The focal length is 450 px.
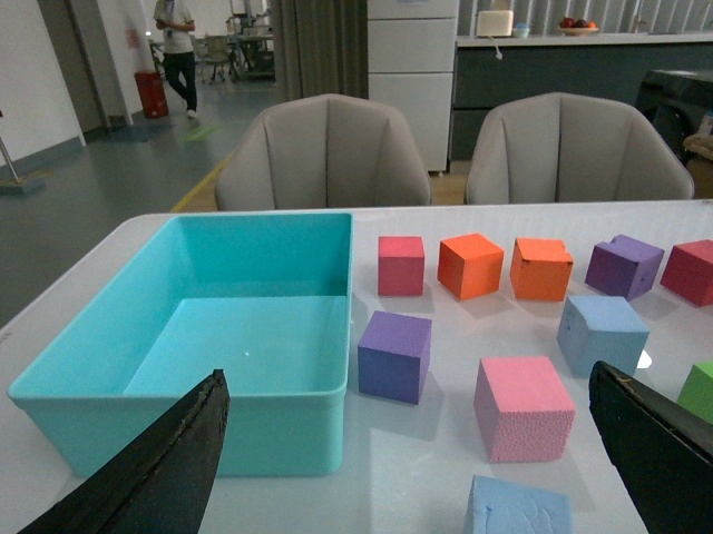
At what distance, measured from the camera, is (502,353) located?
48.8 centimetres

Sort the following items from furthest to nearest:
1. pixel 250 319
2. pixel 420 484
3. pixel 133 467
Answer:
pixel 250 319
pixel 420 484
pixel 133 467

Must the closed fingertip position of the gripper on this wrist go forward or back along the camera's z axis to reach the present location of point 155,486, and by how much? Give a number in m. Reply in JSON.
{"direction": "back", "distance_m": 0.031}

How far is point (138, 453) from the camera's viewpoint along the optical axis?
0.240ft

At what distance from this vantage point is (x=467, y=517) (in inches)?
11.31

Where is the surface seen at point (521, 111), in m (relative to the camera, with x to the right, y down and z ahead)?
(0.376, -0.367, 1.004)

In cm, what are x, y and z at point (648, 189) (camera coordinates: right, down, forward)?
(62.7, -17.9, 94.3)

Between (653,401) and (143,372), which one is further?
(143,372)

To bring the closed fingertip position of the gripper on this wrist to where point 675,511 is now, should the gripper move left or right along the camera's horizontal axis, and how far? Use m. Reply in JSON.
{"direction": "right", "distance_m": 0.047}

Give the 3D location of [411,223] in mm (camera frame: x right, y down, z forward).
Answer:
(101, -92, 810)

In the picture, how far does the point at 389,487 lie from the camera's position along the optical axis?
1.155 ft

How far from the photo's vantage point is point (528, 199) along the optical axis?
1032mm

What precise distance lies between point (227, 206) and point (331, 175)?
250 mm

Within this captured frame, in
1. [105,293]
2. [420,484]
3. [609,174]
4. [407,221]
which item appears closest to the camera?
[420,484]

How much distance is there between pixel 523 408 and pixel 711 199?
2.675 feet

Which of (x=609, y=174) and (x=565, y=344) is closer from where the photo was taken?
(x=565, y=344)

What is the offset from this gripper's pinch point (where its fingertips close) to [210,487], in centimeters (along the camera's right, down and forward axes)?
(-3.9, 2.3, -1.1)

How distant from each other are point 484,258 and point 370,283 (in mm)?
160

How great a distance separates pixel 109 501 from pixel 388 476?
13.00 inches

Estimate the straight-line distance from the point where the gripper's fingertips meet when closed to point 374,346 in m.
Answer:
0.307

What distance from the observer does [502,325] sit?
533mm

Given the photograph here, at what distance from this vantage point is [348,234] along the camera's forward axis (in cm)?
58.4

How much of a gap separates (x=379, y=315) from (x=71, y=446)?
0.279 metres

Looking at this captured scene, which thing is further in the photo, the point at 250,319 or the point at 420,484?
the point at 250,319

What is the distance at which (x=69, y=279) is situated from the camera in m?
0.655

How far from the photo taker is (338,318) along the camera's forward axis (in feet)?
1.801

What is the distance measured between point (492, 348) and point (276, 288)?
0.292m
